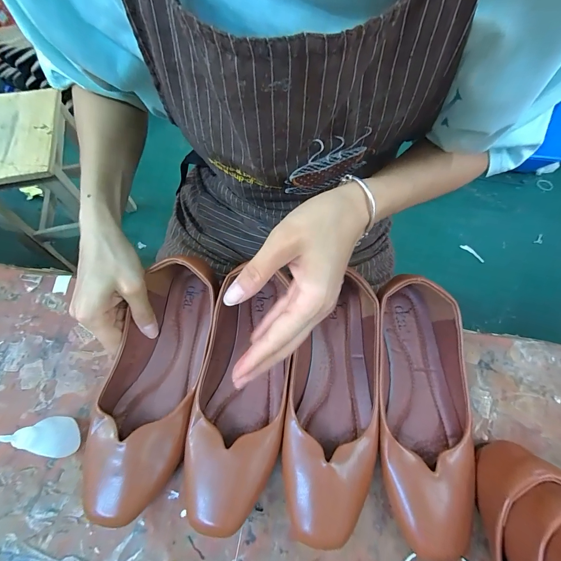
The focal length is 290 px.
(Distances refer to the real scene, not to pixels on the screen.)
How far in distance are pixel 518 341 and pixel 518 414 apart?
0.078m

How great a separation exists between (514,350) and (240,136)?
0.357 metres

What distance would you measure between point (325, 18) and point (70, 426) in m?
0.371

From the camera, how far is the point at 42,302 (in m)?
0.321

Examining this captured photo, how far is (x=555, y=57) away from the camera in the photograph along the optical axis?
6.71 inches

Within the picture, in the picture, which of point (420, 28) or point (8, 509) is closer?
point (420, 28)

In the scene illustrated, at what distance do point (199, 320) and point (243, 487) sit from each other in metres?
0.158

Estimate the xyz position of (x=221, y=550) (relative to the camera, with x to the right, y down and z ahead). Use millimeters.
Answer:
(-50, 228, 236)

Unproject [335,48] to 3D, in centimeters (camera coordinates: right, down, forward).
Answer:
(2.8, -11.9, 15.0)

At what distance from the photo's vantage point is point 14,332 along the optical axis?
308mm

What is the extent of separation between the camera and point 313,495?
0.778 feet

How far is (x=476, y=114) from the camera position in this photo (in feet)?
0.707

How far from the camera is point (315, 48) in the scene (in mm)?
150

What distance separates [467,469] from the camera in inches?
9.48

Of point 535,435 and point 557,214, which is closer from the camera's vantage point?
point 535,435

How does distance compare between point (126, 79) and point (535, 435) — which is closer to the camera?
point (126, 79)

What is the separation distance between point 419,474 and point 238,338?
0.198 metres

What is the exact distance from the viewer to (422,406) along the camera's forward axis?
282mm

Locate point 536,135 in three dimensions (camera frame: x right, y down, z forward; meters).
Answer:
(0.237, -0.134, 0.274)

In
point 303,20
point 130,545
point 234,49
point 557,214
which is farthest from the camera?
point 557,214

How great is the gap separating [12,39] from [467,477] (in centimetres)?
184.3

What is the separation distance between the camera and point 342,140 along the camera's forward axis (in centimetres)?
23.7

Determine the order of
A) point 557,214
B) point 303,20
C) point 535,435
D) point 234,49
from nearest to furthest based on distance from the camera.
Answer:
point 234,49
point 303,20
point 535,435
point 557,214
